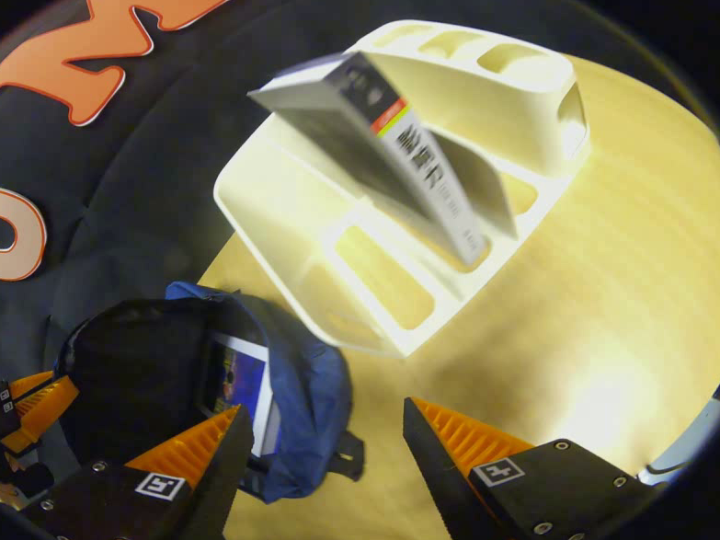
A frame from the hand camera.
Give me the range from the camera to the spot at column 259, row 375. Answer in a sentence.

I'd estimate 310 millimeters.

Camera distance of the spot at column 182, row 222? Answer in a sentence.

I'd say 504 millimeters.

please estimate depth for the spot at column 358, row 206
Tell me briefly.

About 405 millimeters from the camera.

Checking: how far is the spot at column 307, row 361 from my camera right now? Answer in a sentence.

It's roughly 341 millimeters from the lens.

Given 100 millimeters, is the spot at column 469, row 361 nearer the camera than that? Answer yes or no.

No.

Compute the depth of the spot at column 442, row 197 in camera coordinates. Answer in a sentence.

It's roughly 192 millimeters from the lens.

